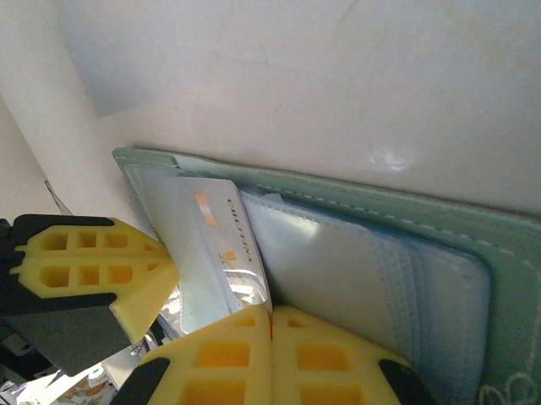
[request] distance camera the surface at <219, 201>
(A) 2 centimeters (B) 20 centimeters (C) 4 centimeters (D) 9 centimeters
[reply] (D) 9 centimeters
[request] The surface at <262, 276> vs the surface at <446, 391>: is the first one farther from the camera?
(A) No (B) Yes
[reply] (B) Yes
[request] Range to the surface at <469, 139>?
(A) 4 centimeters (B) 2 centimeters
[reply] (A) 4 centimeters
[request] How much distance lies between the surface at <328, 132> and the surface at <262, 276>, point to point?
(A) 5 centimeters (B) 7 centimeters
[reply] (A) 5 centimeters
